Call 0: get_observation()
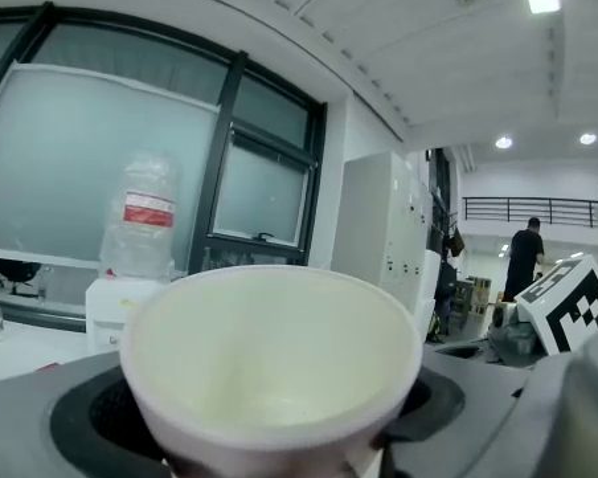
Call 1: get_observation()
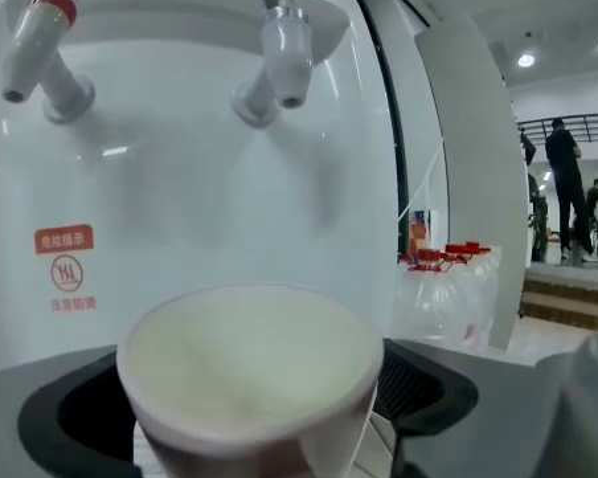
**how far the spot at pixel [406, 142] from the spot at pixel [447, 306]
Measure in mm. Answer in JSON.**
{"estimate_mm": 1115}

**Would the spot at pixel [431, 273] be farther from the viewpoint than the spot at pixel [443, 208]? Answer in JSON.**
{"estimate": false}

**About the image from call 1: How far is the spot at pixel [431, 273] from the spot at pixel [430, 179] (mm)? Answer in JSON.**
{"estimate_mm": 811}

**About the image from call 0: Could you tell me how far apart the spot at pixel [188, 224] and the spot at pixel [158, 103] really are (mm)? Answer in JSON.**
{"estimate_mm": 851}

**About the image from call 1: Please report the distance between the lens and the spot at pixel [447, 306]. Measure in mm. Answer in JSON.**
{"estimate_mm": 452}

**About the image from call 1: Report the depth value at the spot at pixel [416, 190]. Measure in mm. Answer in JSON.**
{"estimate_mm": 1173}

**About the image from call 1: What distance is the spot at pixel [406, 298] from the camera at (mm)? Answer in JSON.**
{"estimate_mm": 501}

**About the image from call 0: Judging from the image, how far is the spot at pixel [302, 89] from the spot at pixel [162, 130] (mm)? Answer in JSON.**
{"estimate_mm": 1362}

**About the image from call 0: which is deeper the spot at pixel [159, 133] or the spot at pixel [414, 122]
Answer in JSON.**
{"estimate": "spot at pixel [414, 122]"}

